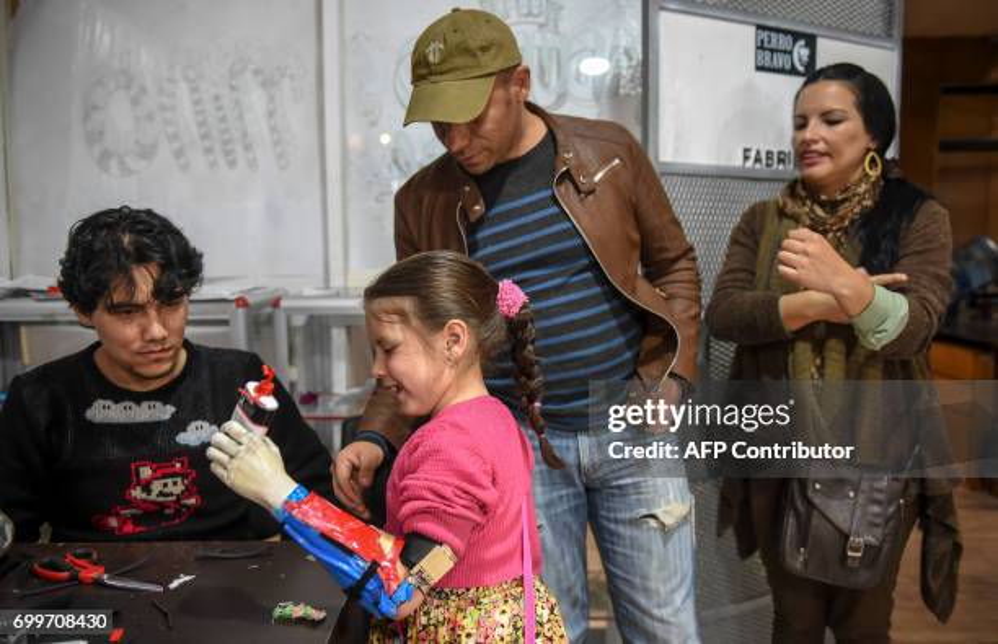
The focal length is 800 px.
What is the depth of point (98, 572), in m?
1.249
